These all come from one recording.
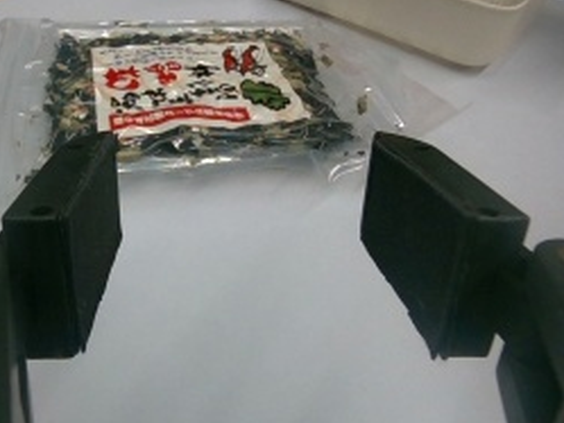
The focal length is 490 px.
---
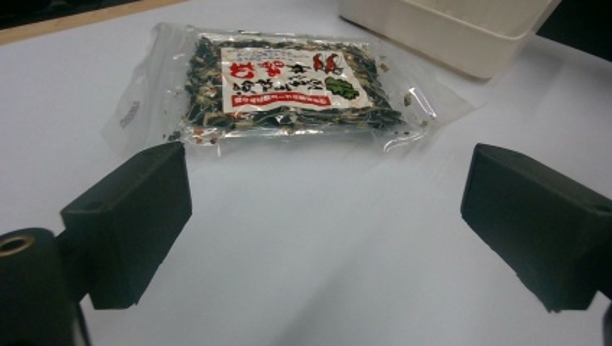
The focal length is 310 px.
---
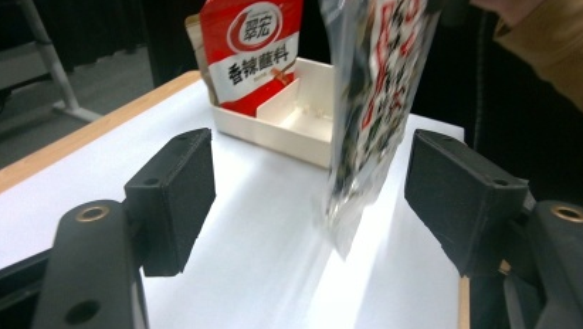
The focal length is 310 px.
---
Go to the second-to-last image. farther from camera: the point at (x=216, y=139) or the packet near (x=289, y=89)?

It's the packet near (x=289, y=89).

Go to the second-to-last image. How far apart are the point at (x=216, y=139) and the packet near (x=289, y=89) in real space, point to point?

Close to 3.0in.

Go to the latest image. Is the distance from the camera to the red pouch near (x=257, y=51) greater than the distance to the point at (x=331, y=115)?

no

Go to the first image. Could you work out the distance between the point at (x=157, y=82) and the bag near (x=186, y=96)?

Best guess: 1.0in.

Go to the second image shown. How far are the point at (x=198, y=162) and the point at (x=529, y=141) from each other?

Roughly 11.2in.

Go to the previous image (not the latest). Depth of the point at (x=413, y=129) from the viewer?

Estimated at 9.7in.

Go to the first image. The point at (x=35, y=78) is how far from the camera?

The camera is 10.8in from the point at (x=35, y=78).

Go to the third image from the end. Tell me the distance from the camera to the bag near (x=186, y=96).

The depth is 11.0in.

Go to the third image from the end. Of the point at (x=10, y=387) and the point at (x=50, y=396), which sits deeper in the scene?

The more distant is the point at (x=50, y=396).

